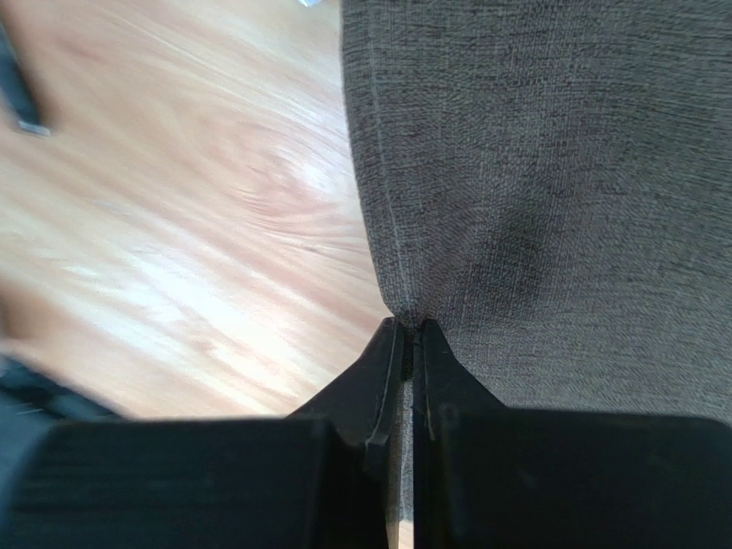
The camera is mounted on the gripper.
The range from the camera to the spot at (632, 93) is 0.115 m.
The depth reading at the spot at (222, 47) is 0.151 m.
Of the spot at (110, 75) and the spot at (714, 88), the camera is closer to the spot at (714, 88).
